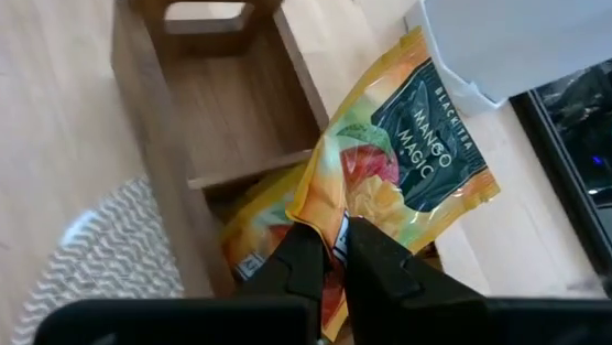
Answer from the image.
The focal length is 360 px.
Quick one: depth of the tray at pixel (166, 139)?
About 136 mm.
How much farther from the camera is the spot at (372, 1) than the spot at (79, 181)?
About 163 mm.
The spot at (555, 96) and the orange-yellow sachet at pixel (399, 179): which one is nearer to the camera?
The orange-yellow sachet at pixel (399, 179).
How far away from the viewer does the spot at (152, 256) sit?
About 162 mm.
